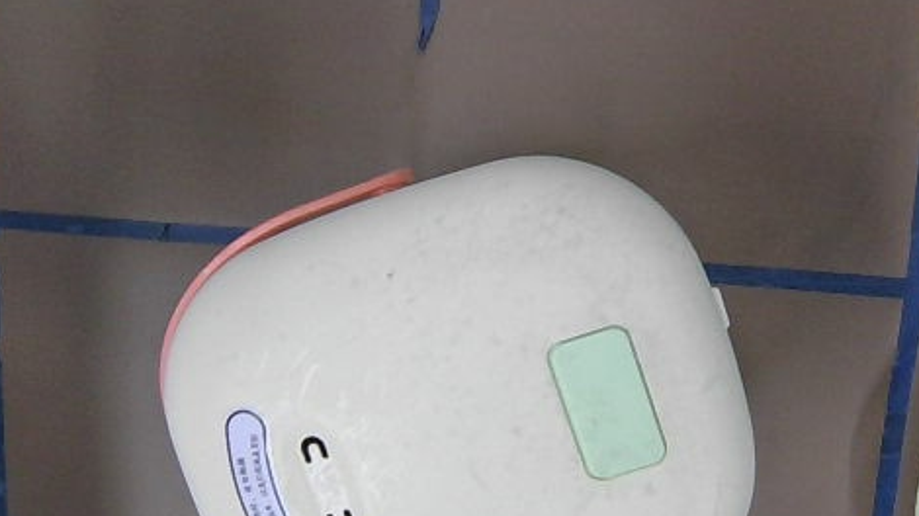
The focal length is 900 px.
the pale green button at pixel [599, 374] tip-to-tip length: 0.045 m
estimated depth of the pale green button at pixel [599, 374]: 0.272 m
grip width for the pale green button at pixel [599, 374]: 0.026 m
